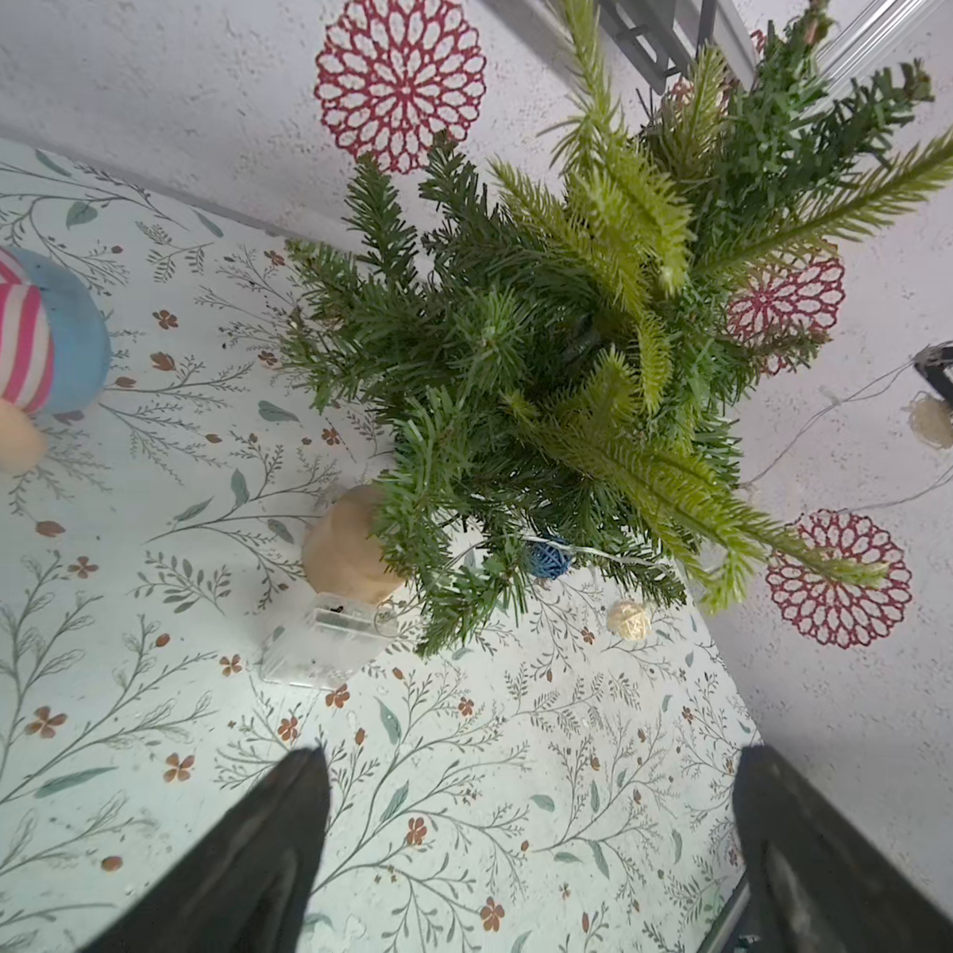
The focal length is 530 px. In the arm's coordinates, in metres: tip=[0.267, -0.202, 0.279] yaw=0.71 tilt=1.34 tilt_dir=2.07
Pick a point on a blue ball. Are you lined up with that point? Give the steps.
Blue ball: pixel (550, 557)
Where the gripper would land if lowered straight down: (150, 937)
Gap right in the image ~ 0.102 m
Gap up in the image ~ 0.159 m
Image right, in the arm's axes = (cos(yaw), sin(yaw)) = (cos(0.71), sin(0.71)) = (0.758, 0.652)
Image up, in the arm's axes = (-sin(yaw), cos(yaw)) = (-0.652, 0.758)
Move = gap right * image right + gap up * image up = 0.102 * (0.758, 0.652) + 0.159 * (-0.652, 0.758) = (-0.026, 0.187) m
New position = tip + move = (0.267, -0.202) + (-0.026, 0.187) = (0.241, -0.015) m
Distance to move = sqrt((-0.026)**2 + 0.187**2) = 0.189 m
Lined up (within 0.02 m)? 0.189 >= 0.02, so no
